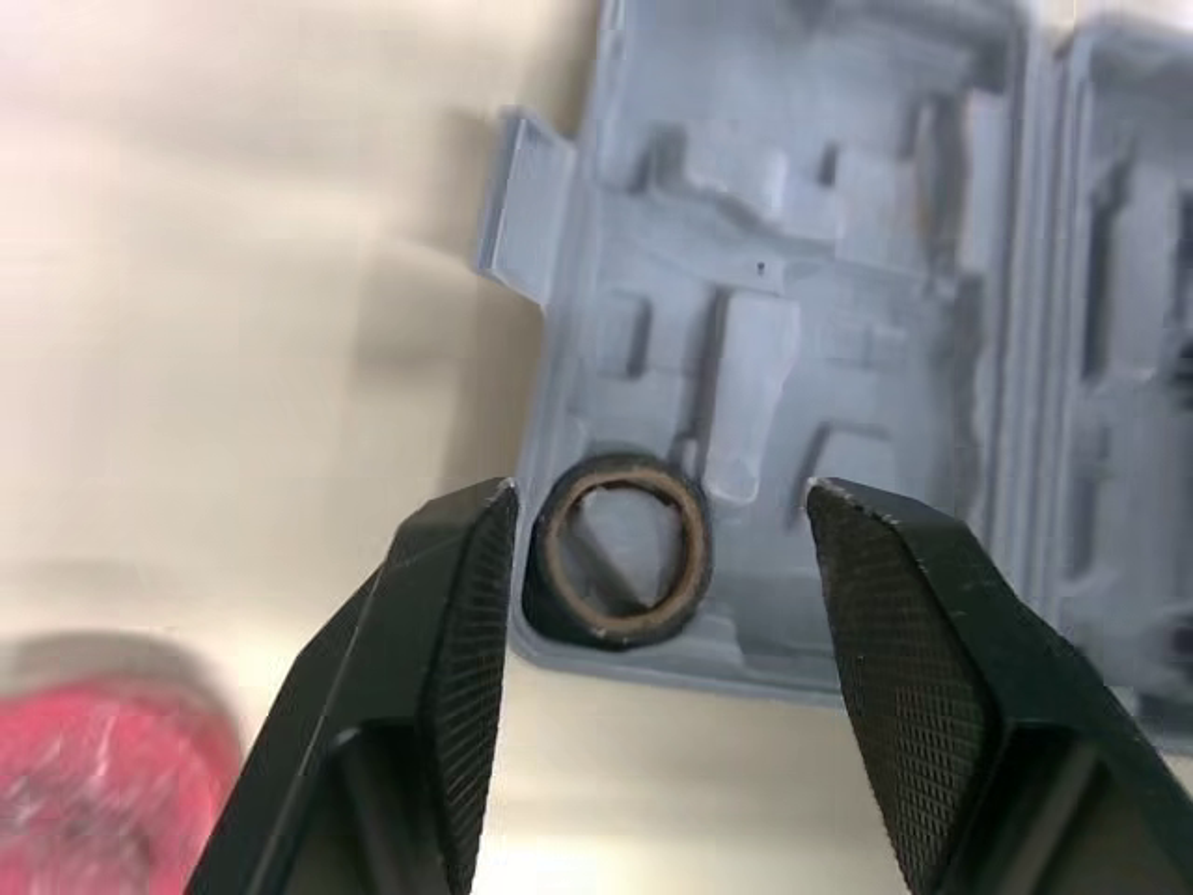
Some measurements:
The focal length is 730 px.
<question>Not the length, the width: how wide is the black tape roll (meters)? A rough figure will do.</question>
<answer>0.04 m</answer>
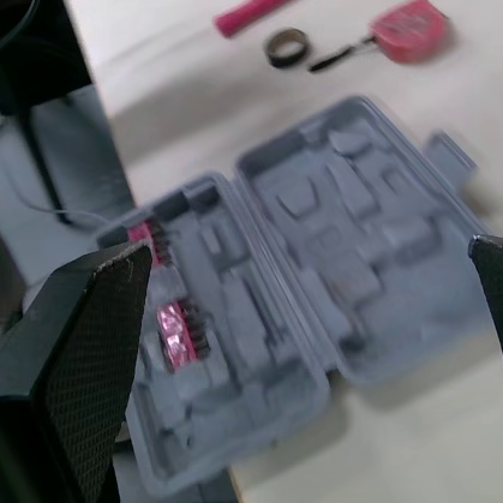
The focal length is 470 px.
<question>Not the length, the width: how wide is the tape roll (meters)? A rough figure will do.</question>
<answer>0.04 m</answer>
